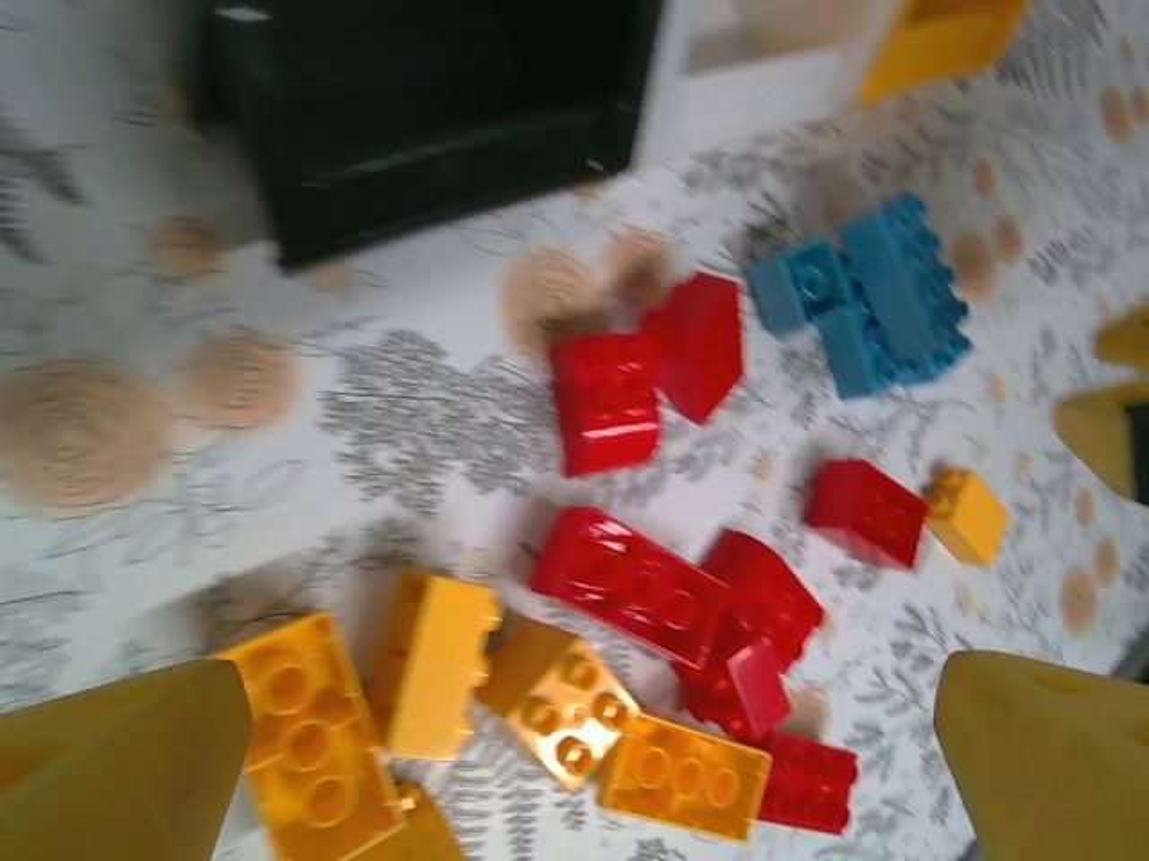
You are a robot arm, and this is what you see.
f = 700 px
**In the photo, compared with the blue brick at [891, 246], is the orange-yellow brick at [675, 775] down or up?
1: down
2: up**
1

**Is the blue brick at [891, 246] too broad to fit between fingers with a 20 mm opening?
1: Yes
2: No**
1

**Taking the orange-yellow brick at [675, 775] as reference, does the blue brick at [891, 246] lie to the right or left of it in the picture?
1: right
2: left**
1

